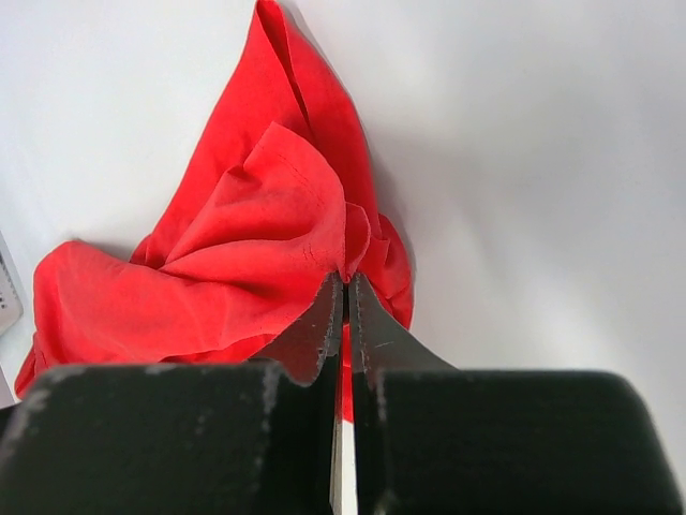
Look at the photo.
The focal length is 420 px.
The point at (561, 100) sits 0.199 metres from the camera.
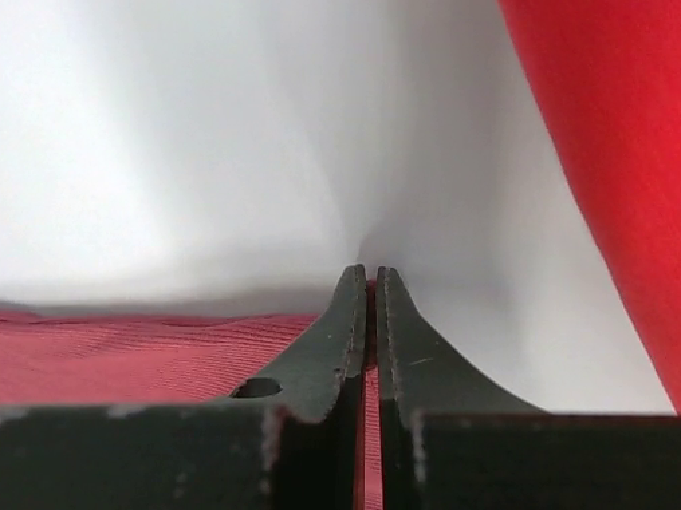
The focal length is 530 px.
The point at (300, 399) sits 0.069 metres from the camera.
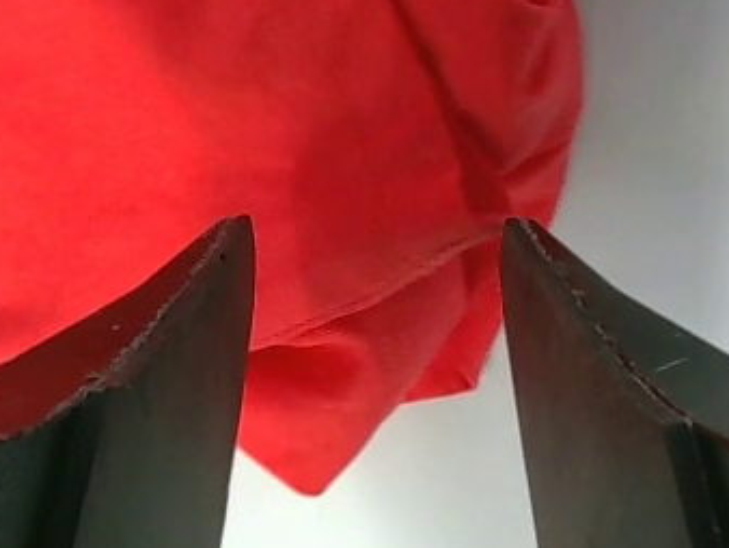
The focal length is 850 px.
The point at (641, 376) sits 0.081 metres from the camera.
